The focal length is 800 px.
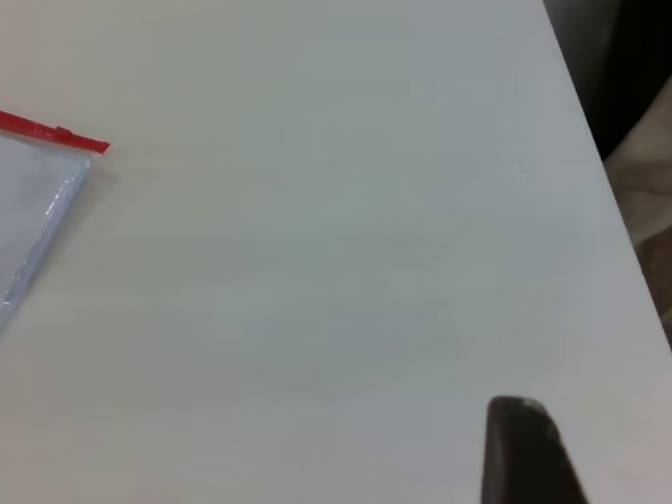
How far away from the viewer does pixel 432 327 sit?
0.506 metres

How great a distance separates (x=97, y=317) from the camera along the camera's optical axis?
0.503 meters

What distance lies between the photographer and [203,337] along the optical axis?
0.498 meters

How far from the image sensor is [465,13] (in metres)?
0.653

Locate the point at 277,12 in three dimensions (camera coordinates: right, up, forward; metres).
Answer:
(-0.047, 0.194, 0.647)

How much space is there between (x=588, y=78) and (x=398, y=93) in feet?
1.952

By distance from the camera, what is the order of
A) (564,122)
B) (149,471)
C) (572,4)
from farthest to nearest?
(572,4) > (564,122) > (149,471)

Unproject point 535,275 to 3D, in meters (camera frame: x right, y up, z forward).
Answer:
(0.130, -0.015, 0.529)

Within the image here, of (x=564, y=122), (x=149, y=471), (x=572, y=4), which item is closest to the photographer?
(x=149, y=471)

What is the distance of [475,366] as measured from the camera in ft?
1.620

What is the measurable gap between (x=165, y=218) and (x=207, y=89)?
0.119 meters

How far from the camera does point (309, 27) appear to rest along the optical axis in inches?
25.20

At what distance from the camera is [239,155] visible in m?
0.572

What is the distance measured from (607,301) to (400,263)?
0.133 meters

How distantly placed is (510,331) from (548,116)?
0.184 meters

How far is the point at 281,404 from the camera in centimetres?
47.7

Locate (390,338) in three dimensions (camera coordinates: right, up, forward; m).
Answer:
(0.034, -0.054, 0.501)

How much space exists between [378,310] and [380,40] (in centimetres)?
24.0

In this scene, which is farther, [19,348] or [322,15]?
[322,15]

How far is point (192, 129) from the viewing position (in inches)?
22.92

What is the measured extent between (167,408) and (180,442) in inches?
0.89

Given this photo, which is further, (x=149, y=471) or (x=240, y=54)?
(x=240, y=54)

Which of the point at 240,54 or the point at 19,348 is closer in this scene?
the point at 19,348
